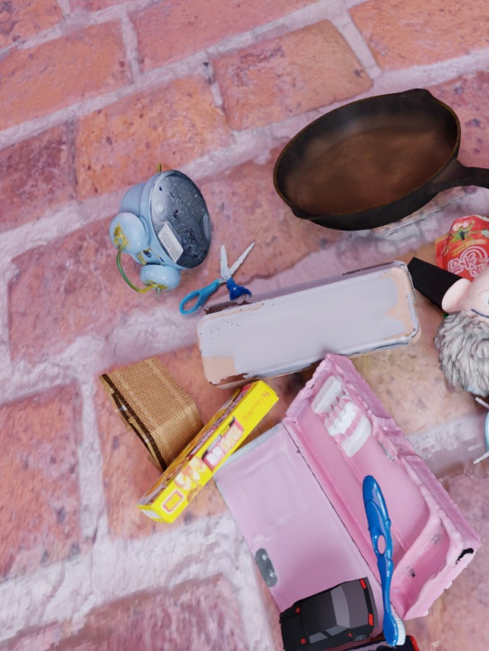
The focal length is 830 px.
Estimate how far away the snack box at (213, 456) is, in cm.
77.2
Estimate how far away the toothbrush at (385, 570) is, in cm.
63.2
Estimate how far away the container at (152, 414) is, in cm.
82.8
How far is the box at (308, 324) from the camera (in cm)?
82.1
